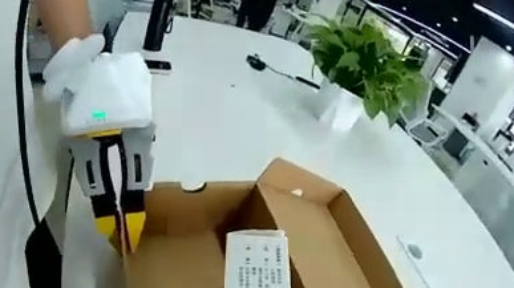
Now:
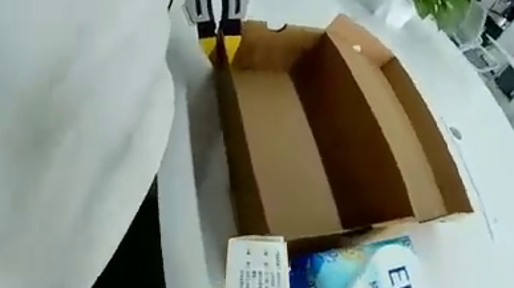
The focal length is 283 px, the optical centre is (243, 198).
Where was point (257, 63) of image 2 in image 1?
[171, 231]
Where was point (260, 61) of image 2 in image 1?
[176, 229]
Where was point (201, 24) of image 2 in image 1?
[95, 198]
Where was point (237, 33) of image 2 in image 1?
[140, 209]
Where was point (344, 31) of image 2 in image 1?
[280, 178]
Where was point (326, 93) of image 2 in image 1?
hidden
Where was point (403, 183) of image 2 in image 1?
out of view
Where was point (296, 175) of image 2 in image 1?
out of view
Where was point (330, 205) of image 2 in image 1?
out of view
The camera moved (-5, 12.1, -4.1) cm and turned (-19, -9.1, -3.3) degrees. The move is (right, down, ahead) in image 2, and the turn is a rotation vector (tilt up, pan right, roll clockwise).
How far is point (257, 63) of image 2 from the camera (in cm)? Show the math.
Match in image 1: (171, 231)
Lens distortion: too large to triangulate
Estimated depth ≈ 38.4 cm
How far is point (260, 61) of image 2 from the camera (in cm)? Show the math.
Match in image 1: (176, 229)
Lens distortion: too large to triangulate
Estimated depth ≈ 38.4 cm
